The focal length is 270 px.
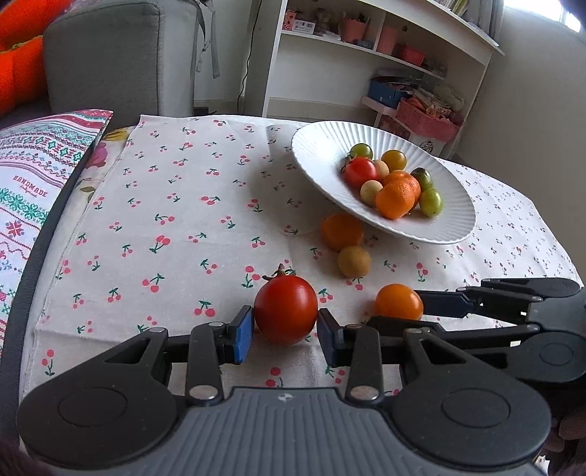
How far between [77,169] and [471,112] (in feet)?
5.00

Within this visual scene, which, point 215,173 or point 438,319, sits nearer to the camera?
point 438,319

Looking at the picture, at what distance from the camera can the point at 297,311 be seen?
0.461 ft

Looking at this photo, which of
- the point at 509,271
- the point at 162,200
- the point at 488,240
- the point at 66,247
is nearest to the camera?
the point at 66,247

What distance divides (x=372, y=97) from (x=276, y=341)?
4.779 feet

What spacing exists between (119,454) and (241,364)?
12.3cm

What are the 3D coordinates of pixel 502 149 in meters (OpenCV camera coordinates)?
(1.008, -0.472, 0.898)

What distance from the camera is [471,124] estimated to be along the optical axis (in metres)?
1.02

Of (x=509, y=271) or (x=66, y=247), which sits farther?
(x=509, y=271)

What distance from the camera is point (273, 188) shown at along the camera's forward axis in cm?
27.0

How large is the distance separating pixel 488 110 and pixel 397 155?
1180 mm

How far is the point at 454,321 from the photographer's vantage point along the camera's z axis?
0.653 ft

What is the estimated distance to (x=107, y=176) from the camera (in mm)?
242

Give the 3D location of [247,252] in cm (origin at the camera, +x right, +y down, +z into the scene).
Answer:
(-2.9, 0.1, 21.1)

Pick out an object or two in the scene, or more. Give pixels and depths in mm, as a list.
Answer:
- red tomato (286,309): 140 mm
- cherry cloth (183,205): 234 mm

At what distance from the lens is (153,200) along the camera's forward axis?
0.23 metres

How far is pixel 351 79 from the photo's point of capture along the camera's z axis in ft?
3.87

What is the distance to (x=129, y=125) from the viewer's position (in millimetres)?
316
